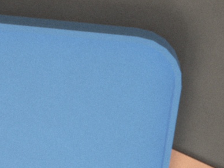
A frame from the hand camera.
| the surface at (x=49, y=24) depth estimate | 23.6 centimetres |
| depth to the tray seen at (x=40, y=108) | 26.8 centimetres |
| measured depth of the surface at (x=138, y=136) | 27.2 centimetres |
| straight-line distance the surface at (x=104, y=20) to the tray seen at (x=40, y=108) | 7.2 centimetres |
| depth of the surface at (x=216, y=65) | 25.0 centimetres |
